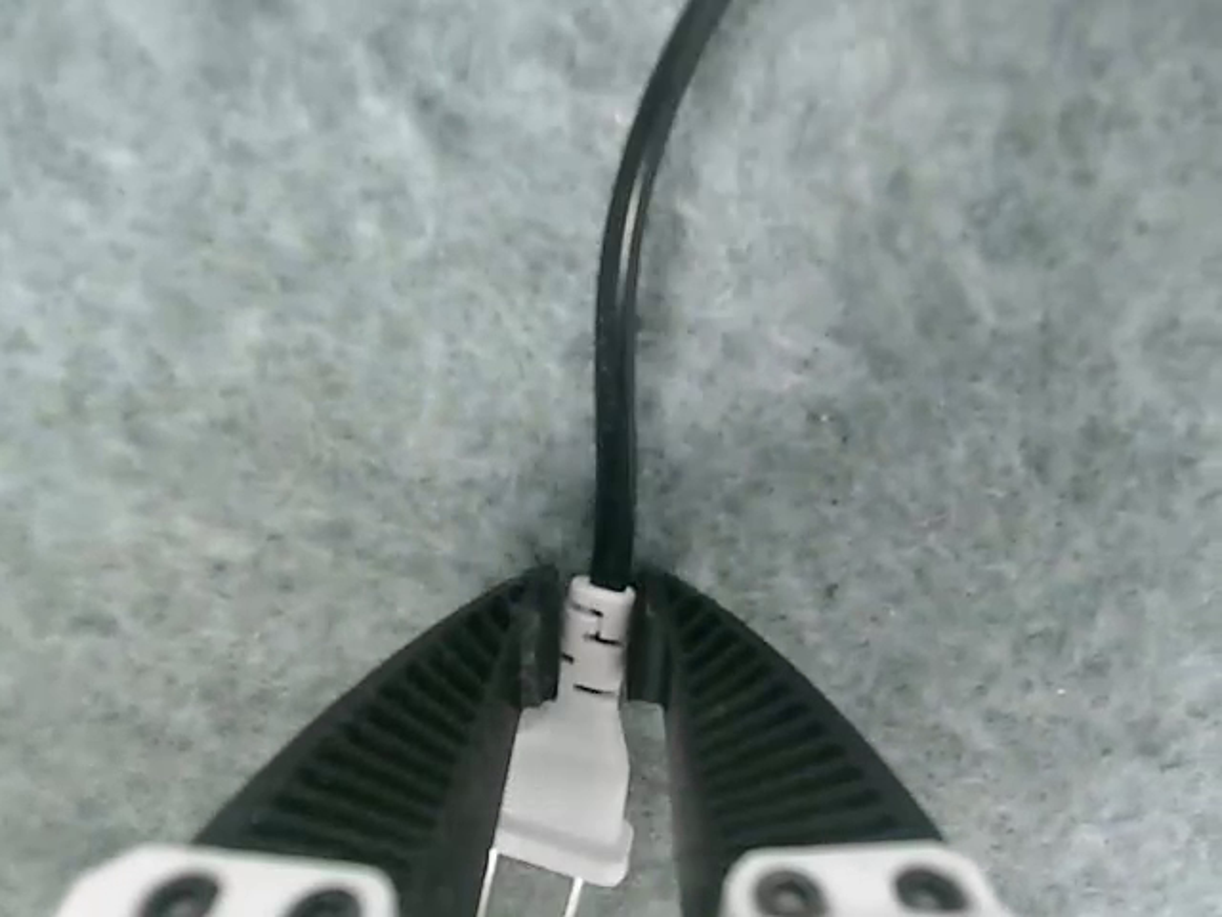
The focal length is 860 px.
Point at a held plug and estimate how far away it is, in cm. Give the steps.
Position in the image: (569, 765)
Edge pixels: (556, 871), (617, 593)
Span in the image = √((617 - 556)² + (871 - 593)²) = 285 px
Physical span ≈ 4.2 cm
Depth = focal length × physical span / span in the image = 860 × 4.2 / 285 = 12.7 cm
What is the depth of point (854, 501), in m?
0.121
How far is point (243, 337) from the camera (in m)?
0.104
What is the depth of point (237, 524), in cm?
11.1
